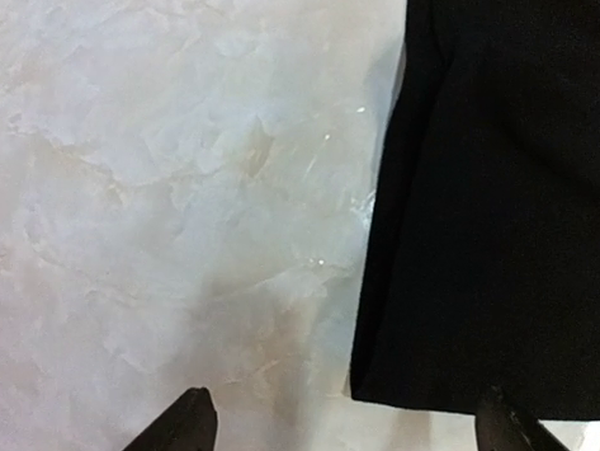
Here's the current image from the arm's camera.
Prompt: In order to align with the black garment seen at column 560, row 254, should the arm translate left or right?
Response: right

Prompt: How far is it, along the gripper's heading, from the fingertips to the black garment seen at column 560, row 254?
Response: roughly 5.7cm

